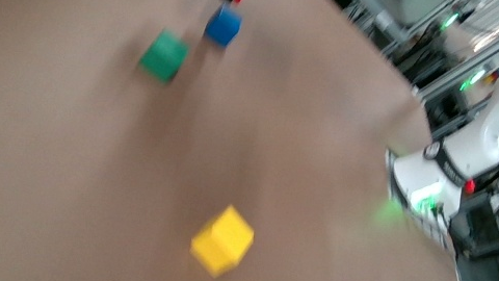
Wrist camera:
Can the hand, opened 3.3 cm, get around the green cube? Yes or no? No.
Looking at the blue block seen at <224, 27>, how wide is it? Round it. 6 cm.
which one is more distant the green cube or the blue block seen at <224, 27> The blue block.
